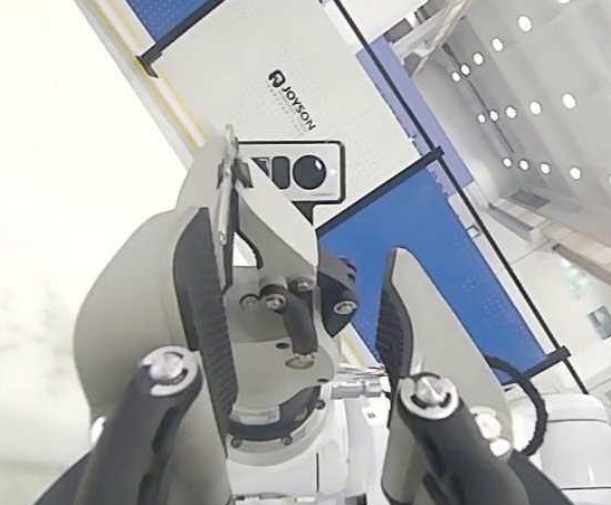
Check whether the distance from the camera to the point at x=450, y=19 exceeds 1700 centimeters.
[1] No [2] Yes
1
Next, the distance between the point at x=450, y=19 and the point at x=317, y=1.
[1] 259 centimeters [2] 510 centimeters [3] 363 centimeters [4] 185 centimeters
2
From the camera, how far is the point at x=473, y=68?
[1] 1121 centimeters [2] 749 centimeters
2
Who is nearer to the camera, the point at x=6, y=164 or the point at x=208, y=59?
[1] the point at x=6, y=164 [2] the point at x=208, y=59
1
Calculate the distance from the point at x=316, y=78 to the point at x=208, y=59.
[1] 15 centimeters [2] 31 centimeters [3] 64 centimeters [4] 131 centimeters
3
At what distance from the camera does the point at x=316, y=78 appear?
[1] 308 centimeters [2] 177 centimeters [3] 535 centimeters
1
